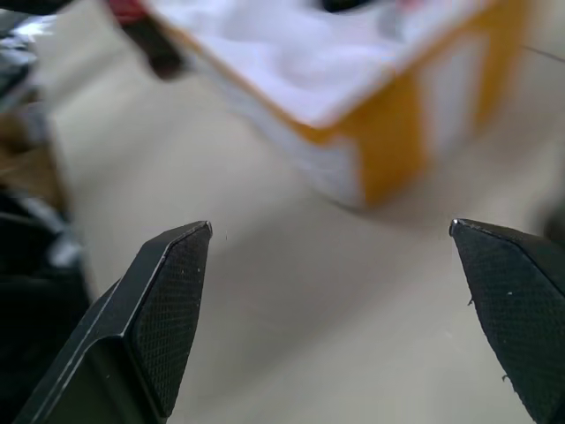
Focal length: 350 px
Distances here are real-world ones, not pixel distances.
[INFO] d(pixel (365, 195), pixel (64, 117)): 445 mm
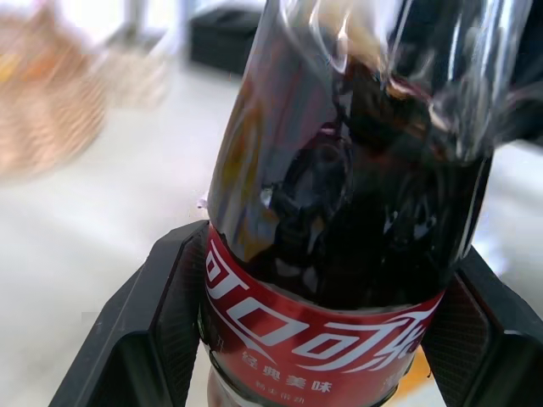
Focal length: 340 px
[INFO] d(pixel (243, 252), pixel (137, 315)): 22 mm
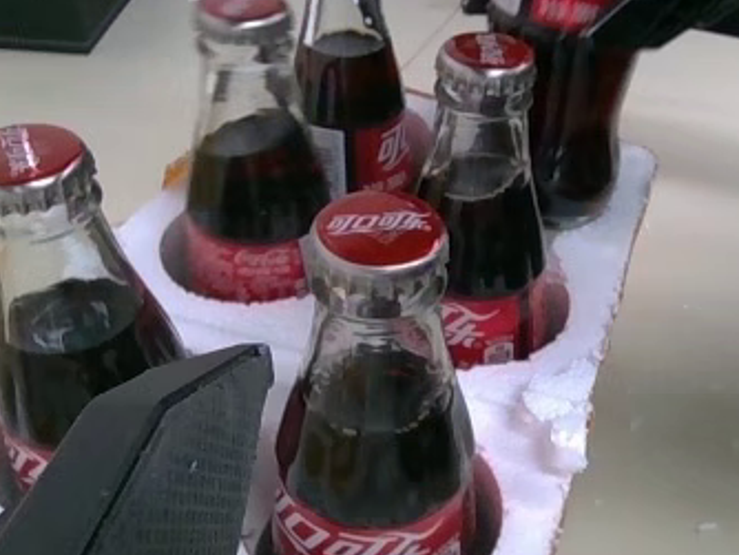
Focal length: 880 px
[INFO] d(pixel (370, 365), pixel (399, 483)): 31 mm
